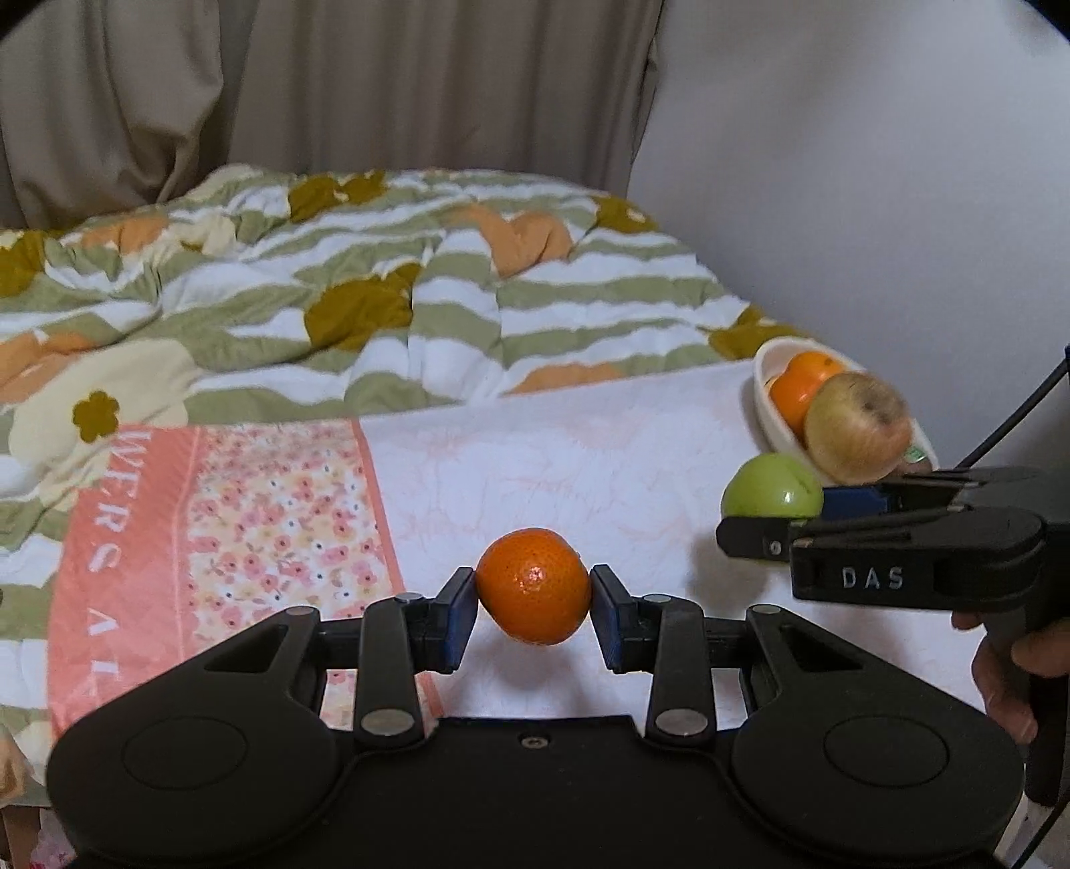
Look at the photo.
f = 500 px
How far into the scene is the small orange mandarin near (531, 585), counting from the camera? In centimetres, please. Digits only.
13
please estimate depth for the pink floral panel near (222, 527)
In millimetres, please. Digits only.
221
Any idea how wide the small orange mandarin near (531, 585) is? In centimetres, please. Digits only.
3
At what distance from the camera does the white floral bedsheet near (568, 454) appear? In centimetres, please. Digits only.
30
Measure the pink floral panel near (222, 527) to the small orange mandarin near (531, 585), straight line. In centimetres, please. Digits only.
18
